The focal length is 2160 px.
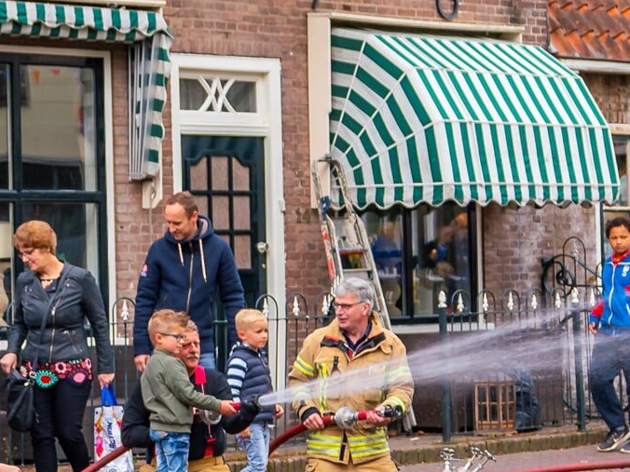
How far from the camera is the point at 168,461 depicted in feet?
38.9

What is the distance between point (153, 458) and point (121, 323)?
151 inches

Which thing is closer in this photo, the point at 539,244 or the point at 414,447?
the point at 414,447

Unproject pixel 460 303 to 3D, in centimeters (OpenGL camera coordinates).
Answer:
(119, -56, -1784)

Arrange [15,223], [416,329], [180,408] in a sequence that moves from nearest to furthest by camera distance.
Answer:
1. [180,408]
2. [15,223]
3. [416,329]

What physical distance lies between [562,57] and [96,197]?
18.9 feet

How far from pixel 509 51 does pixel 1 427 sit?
645 centimetres

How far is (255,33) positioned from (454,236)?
3097mm

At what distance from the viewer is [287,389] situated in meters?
13.1

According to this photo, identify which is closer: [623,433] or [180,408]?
[180,408]

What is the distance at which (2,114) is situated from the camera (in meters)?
15.8

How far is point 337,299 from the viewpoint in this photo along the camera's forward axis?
12813mm

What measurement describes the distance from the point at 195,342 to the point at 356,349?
1.17 metres

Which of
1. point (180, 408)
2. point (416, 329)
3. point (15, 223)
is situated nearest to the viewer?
point (180, 408)

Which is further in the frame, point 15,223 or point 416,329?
point 416,329

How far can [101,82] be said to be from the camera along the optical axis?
16.4m

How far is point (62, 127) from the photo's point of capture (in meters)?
16.1

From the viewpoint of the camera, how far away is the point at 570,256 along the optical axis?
1988 cm

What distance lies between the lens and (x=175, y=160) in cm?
1658

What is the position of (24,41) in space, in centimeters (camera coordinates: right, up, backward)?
(-213, 143, -1585)

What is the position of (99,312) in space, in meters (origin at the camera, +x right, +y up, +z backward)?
(-1.29, -0.46, -12.86)

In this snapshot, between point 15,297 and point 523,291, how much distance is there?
5.57 m

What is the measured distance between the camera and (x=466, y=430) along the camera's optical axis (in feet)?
59.1
